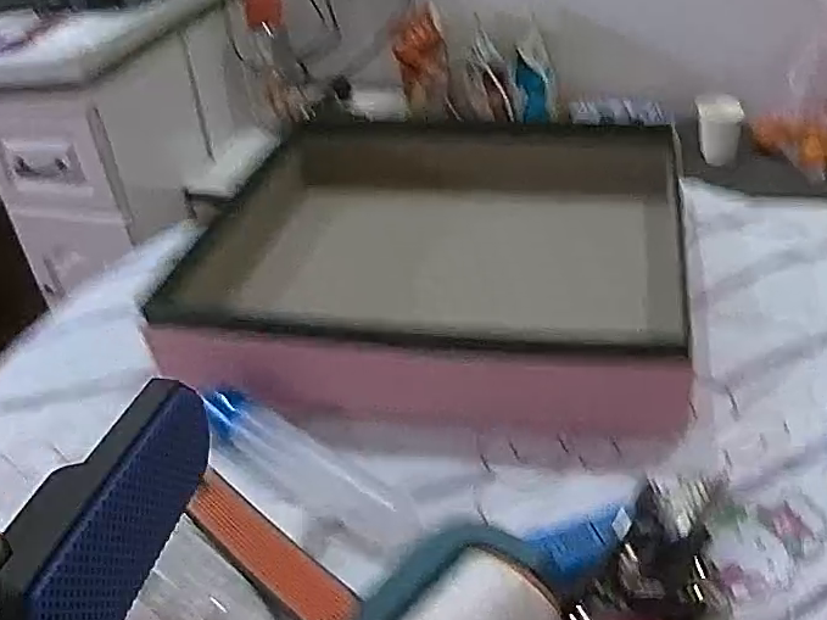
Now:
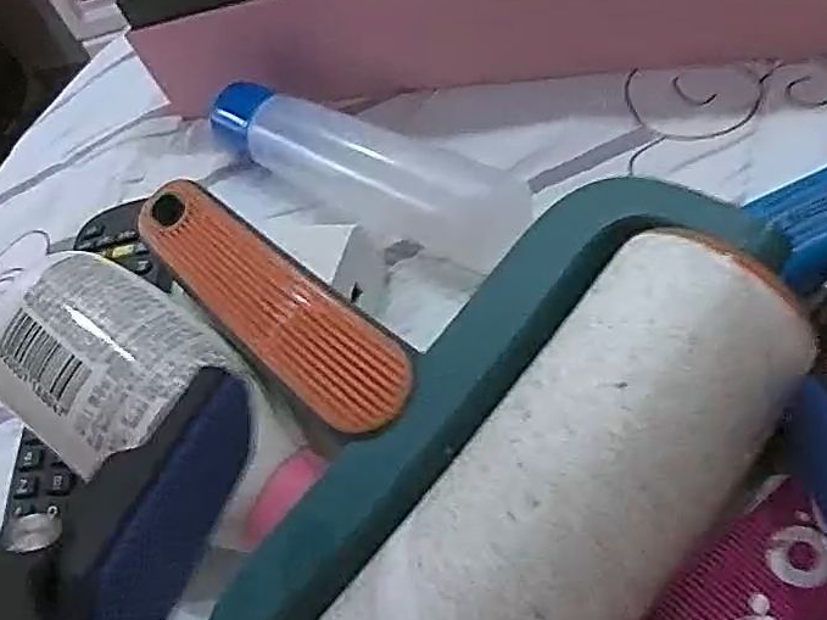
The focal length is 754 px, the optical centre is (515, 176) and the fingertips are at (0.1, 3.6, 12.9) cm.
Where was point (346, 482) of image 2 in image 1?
out of view
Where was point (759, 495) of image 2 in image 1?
out of view
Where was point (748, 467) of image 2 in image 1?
out of view
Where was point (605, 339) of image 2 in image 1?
[452, 601]
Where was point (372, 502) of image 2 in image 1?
out of view
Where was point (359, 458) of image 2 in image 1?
out of view
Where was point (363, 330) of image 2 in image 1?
[324, 578]
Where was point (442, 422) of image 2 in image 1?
out of view
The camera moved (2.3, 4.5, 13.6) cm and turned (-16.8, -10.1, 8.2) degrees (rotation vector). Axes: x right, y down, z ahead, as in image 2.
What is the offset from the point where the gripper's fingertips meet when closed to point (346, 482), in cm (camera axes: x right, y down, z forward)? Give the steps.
In image 1: out of view, so can't triangulate
Depth ~ 12.1 cm
Right of the camera ~ -2.9 cm
Down from the camera ~ 5.3 cm
From the fingertips = (right, down, depth) - fingertips = (-2.9, 5.3, 12.1) - (0.1, 3.6, 12.9) = (-3.0, 1.7, -0.8) cm
Between the fingers? maybe
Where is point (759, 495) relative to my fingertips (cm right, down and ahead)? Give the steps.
In image 1: out of view, so can't triangulate
Depth ~ 11.2 cm
Right of the camera ~ 4.0 cm
Down from the camera ~ 5.3 cm
From the fingertips = (right, down, depth) - fingertips = (4.0, 5.3, 11.2) - (0.1, 3.6, 12.9) = (3.9, 1.7, -1.7) cm
Between the fingers? maybe
